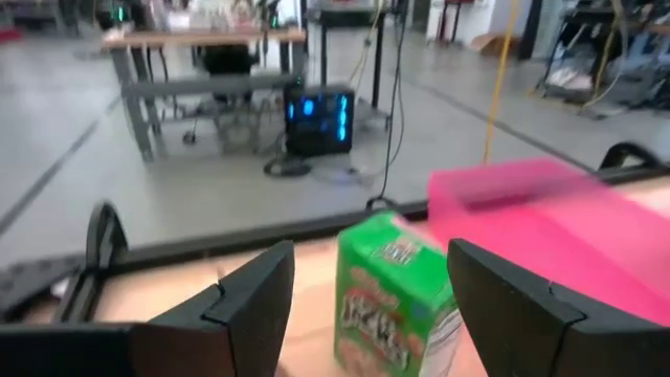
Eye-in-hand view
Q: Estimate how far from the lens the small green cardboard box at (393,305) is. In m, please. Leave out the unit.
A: 0.18
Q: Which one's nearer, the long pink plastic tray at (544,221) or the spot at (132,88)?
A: long pink plastic tray at (544,221)
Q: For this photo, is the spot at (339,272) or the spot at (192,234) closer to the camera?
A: spot at (339,272)
